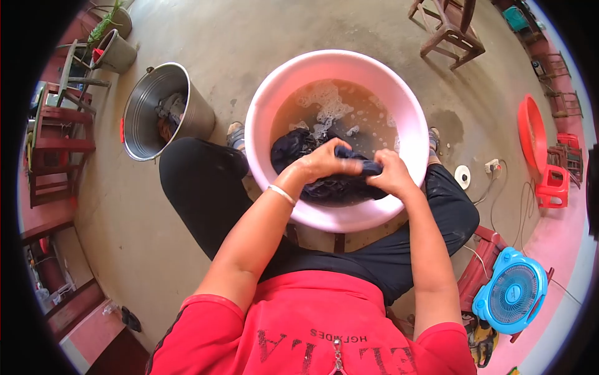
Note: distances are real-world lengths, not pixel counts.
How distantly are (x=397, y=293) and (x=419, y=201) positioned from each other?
252 millimetres

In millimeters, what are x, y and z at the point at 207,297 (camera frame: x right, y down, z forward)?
(-126, 129, 185)

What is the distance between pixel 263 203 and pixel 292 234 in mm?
404

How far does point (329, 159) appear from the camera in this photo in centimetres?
36.2

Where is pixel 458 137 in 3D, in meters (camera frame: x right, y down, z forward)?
(0.784, -0.288, 0.756)

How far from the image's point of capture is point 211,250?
1.067ft

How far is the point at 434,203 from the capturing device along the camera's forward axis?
1.438ft

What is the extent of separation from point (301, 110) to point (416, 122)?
40.3 cm

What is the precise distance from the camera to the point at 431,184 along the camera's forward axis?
0.542m

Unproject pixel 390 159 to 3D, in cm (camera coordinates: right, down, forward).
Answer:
(17.0, -7.1, 38.0)

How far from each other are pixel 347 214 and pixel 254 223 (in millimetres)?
366

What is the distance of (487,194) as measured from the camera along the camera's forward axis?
799 millimetres

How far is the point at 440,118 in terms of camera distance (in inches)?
29.08

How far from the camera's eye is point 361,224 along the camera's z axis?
564 millimetres

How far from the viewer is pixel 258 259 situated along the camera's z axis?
298 mm

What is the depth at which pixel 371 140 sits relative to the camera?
0.657 m

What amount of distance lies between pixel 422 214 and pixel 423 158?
0.314 meters

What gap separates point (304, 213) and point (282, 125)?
31.2 centimetres
